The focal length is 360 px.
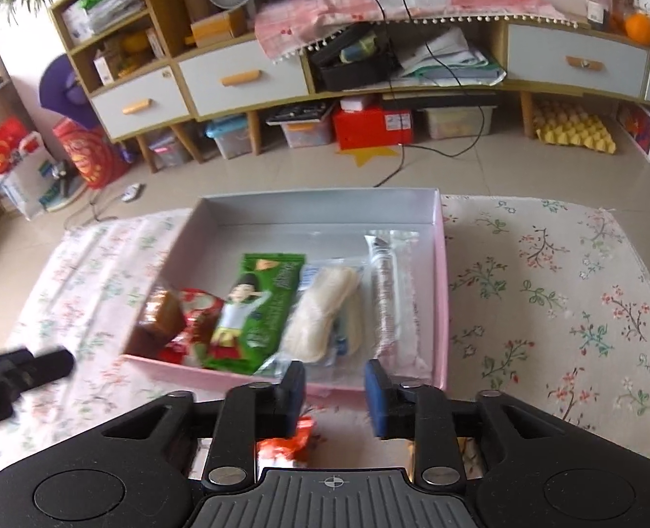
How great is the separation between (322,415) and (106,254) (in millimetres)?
370

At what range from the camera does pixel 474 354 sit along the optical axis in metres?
0.253

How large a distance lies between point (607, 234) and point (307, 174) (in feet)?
2.732

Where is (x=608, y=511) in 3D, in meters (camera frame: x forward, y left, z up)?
(0.035, -0.046, -0.039)

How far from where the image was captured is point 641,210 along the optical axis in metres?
0.695

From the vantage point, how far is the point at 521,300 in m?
0.275

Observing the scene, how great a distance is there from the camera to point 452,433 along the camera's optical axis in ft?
0.221

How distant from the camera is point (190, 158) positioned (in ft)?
4.077

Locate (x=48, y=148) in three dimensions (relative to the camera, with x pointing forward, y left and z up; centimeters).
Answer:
(139.5, 140.9, 60.4)

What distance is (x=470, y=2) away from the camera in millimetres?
690

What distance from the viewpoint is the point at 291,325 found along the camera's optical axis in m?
0.254

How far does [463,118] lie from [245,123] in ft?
2.195

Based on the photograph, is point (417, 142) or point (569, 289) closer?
point (569, 289)

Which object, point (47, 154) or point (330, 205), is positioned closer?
point (330, 205)

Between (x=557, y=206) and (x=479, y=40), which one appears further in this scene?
(x=479, y=40)

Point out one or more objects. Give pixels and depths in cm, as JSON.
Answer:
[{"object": "orange packet", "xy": [286, 447], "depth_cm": 21.6}, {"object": "pink box", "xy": [442, 287], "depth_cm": 25.9}]

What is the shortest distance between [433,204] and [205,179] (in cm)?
97.6

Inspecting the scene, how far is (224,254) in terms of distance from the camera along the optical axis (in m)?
0.376
